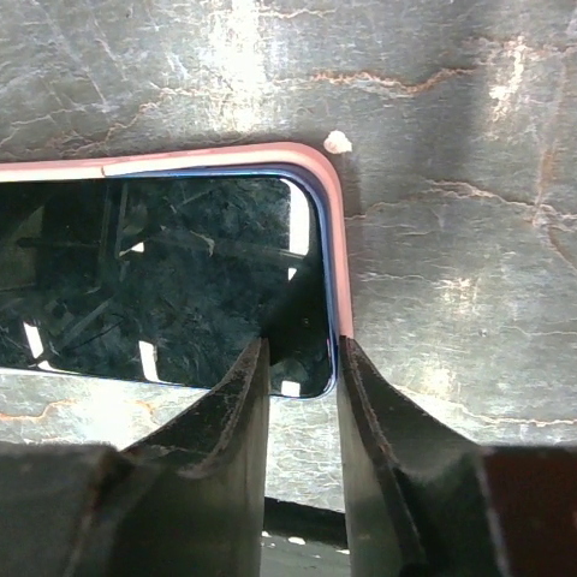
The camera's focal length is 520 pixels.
**Question:** If the end effector travels 70 mm straight along where it's pointed, does it stop short of the pink phone case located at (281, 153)? (Y/N)
**Answer:** N.

**Question:** In which direction and by how much should the end effector translate sideways to align with the pink phone case? (Unit: mm) A rough figure will do.
**Answer:** Left by 5 mm.

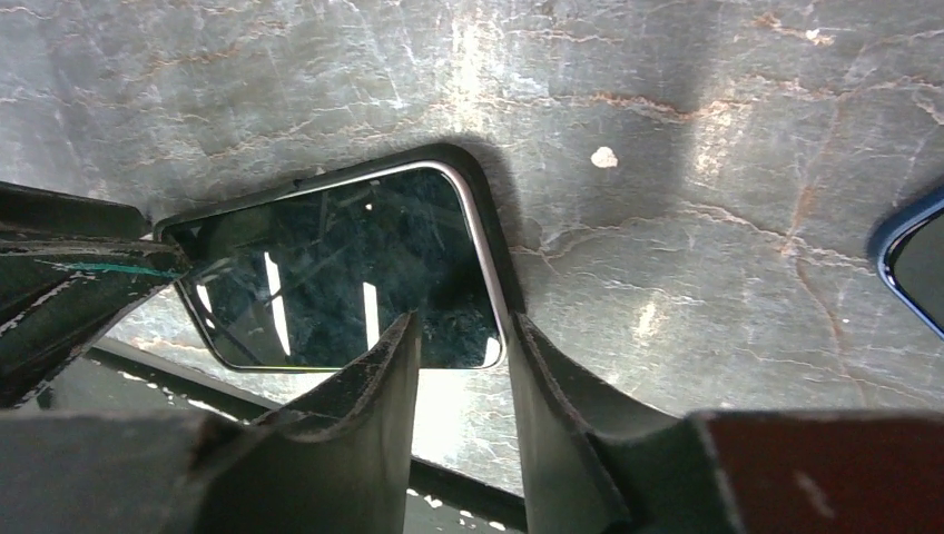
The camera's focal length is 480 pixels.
**Question:** In which direction and by how much should the end effector translate sideways to align with the blue-edged phone? (Unit: mm) A rough figure will do.
**Answer:** Right by 110 mm.

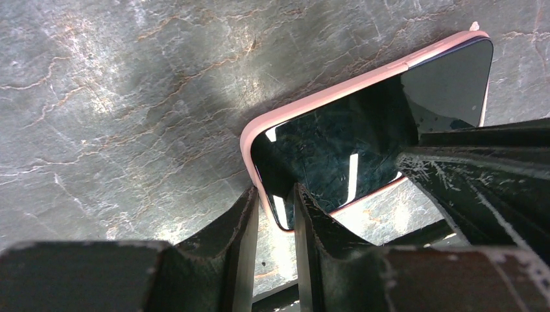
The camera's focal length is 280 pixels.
**Question:** In which direction and by how much should the end effector translate sideways to align with the pink phone case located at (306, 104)? (Unit: mm) A rough figure will do.
**Answer:** Right by 15 mm.

